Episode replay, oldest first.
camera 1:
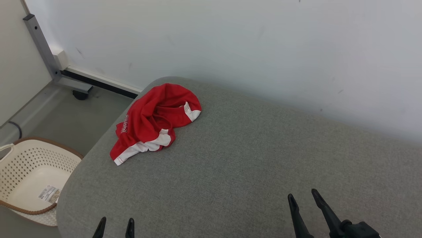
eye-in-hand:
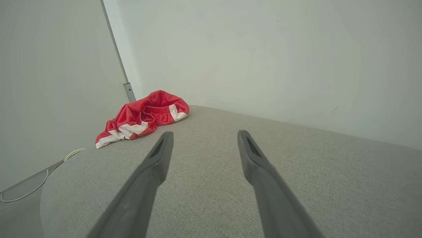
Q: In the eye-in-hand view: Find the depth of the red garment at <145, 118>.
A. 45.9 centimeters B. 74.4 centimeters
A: A.
